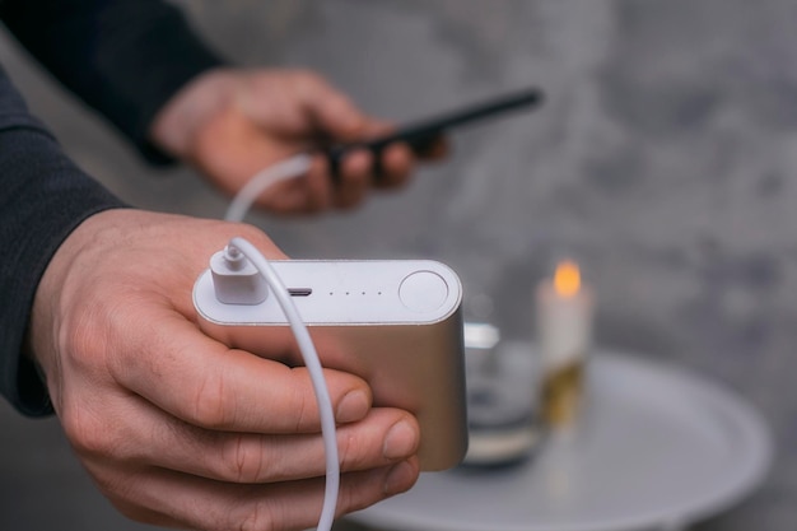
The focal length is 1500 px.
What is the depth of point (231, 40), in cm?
93.3
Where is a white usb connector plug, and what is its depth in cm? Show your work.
Position in the image: (237, 278)
Edges: (215, 254), (259, 303)
Apparent size = √((259 - 215)² + (303 - 254)²) = 66 px
Physical size ≈ 1.8 cm
Depth = focal length · physical size / apparent size = 1500 · 1.8 / 66 = 40.9 cm
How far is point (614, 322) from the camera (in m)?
0.91
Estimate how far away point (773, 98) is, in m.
0.82
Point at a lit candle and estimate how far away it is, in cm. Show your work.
Position in the image: (563, 341)
Edges: (559, 425), (567, 261)
Apparent size = √((567 - 559)² + (425 - 261)²) = 164 px
Physical size ≈ 8.3 cm
Depth = focal length · physical size / apparent size = 1500 · 8.3 / 164 = 75.9 cm
